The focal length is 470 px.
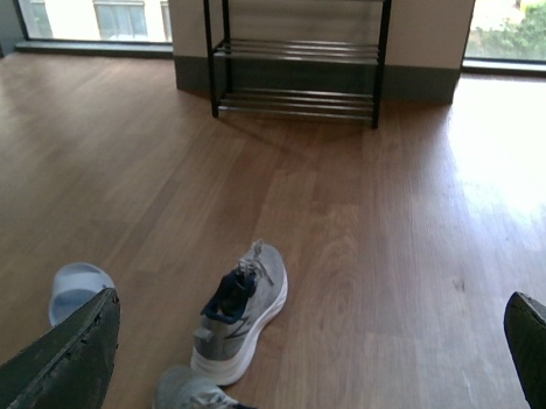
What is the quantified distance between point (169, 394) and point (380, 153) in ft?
2.782

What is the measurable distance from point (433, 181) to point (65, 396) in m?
1.109

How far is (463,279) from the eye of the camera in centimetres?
81.7

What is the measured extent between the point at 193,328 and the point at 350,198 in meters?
0.476

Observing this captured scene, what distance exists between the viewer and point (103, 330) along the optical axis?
8.9 cm

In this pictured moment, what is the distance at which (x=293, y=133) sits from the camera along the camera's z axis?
1.307m

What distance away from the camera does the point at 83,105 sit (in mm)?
1454

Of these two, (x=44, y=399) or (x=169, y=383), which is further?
(x=169, y=383)

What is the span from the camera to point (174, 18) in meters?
1.448

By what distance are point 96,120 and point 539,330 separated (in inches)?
56.10

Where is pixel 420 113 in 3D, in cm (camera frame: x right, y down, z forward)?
(45.6, -28.1, 142.8)

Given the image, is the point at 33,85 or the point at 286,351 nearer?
the point at 286,351

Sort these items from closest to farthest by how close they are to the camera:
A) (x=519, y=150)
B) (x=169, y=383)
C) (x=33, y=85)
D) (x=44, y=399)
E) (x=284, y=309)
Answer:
(x=44, y=399) < (x=169, y=383) < (x=284, y=309) < (x=519, y=150) < (x=33, y=85)

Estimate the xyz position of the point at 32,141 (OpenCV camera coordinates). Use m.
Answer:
(-0.647, -0.169, 1.242)

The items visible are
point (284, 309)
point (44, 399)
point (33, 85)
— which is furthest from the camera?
point (33, 85)

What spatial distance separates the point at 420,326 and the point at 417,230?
0.852ft

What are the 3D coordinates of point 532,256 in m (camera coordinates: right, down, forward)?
(0.489, 0.099, 0.868)

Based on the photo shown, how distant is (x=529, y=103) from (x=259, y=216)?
1.064 m

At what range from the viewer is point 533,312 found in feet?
0.297

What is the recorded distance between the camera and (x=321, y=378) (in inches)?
25.69

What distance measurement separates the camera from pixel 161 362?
2.213 feet

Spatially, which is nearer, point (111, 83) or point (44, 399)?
point (44, 399)

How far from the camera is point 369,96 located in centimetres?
148.0
